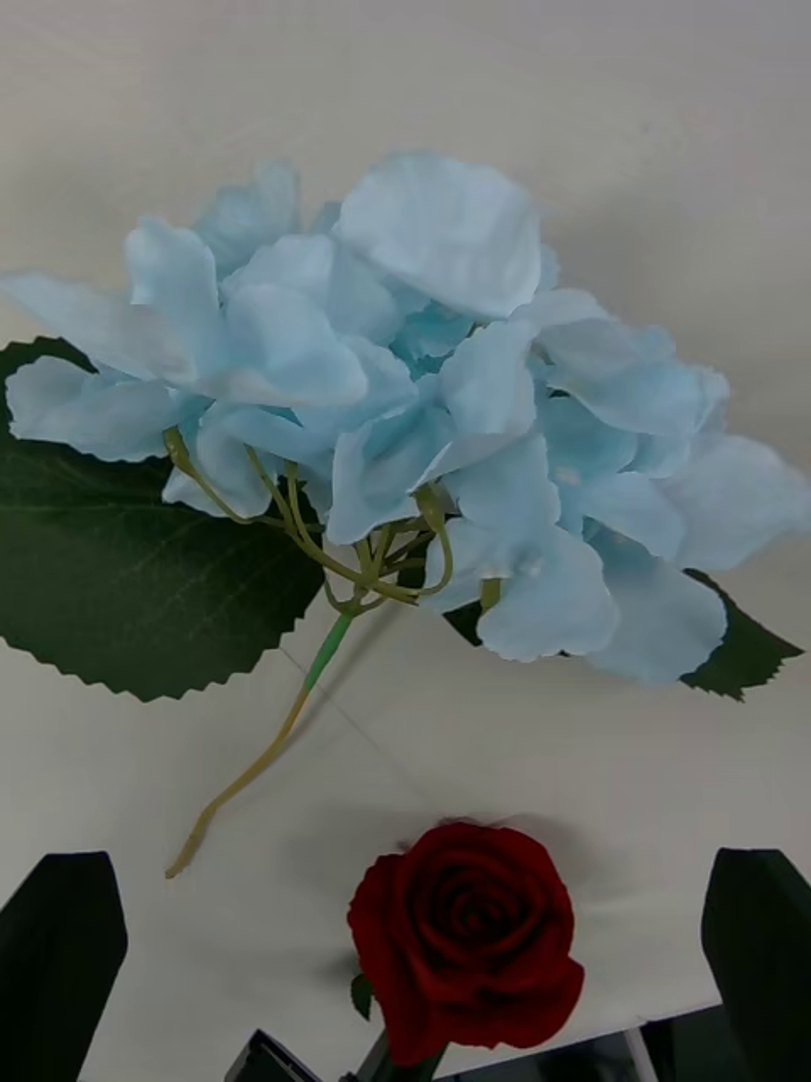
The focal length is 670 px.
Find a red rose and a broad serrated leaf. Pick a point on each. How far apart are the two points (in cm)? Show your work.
Red rose: pixel (463, 934), depth ≈ 23.4 cm
Broad serrated leaf: pixel (88, 568), depth ≈ 14.3 cm
Gap across the image ≈ 16.1 cm
Depth gap = 23.4 − 14.3 = 9.1 cm
Distance = √(gap across the image² + depth gap²) = √(16.1² + 9.1²) = 18.5 cm
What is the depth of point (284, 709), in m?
0.257
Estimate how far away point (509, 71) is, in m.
0.158
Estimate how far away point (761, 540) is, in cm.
12.9
